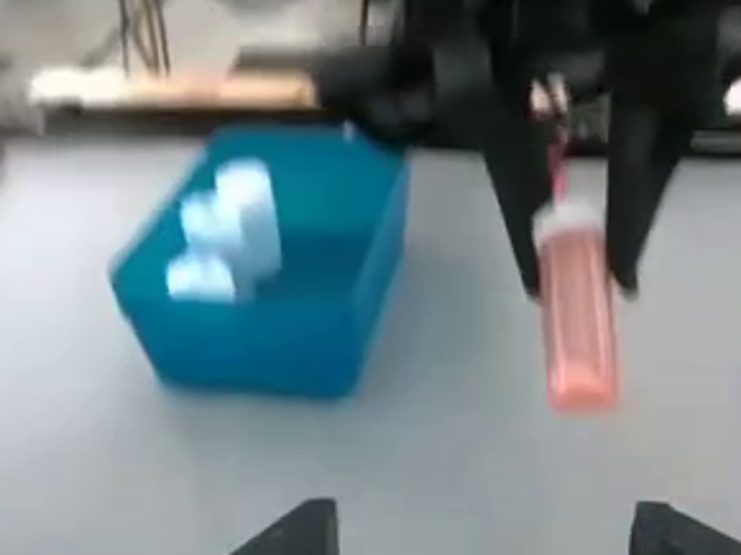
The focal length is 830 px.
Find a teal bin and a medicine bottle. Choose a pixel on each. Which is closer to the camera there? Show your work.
Teal bin: at (267, 269), depth ≈ 50.5 cm
Medicine bottle: at (578, 331), depth ≈ 25.1 cm
Comparison: 25.1 < 50.5
Answer: medicine bottle
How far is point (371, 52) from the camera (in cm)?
29.1
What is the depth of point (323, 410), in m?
0.419
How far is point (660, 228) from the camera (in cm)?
54.0
